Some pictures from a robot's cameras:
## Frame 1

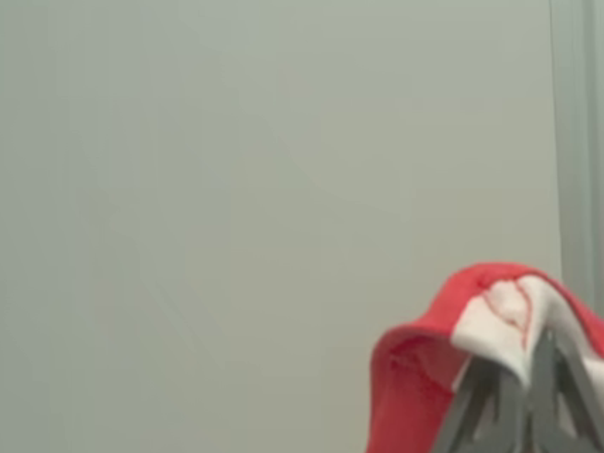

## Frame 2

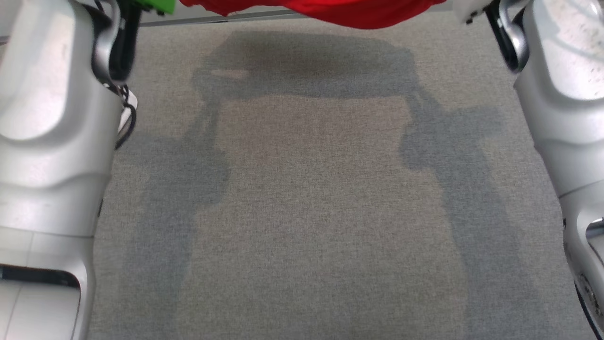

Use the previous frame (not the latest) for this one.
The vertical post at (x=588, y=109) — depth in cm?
50.1
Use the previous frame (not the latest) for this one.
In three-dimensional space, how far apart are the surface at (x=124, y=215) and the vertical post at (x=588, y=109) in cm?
33.0
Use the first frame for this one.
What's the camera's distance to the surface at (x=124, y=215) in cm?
46.7
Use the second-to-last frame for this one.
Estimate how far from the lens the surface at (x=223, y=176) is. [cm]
47.3
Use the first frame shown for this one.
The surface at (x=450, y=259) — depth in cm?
48.9
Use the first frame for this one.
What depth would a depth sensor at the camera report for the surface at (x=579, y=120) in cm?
50.0
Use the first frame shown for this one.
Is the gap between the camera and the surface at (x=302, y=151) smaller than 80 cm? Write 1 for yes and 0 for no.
1
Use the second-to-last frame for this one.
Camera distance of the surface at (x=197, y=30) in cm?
47.0
